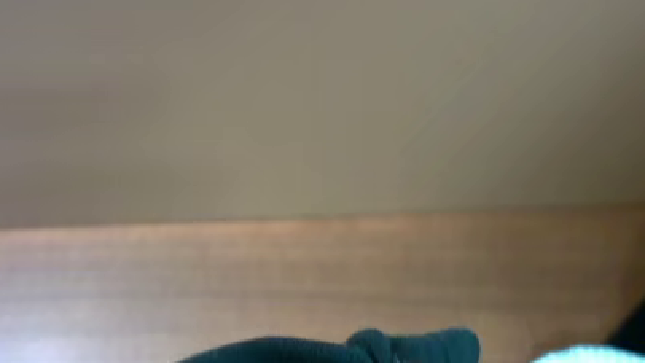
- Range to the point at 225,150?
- Looks like 53.2 centimeters.
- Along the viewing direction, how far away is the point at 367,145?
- Somewhere near 52.1 centimeters.
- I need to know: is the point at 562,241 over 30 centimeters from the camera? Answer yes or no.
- Yes.
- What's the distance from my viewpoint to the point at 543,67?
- 43.2 centimeters or so.
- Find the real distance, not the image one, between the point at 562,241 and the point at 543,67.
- 24.4 centimeters
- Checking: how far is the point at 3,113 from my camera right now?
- I'd estimate 49.4 centimeters.
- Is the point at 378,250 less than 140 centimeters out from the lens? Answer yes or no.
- Yes.
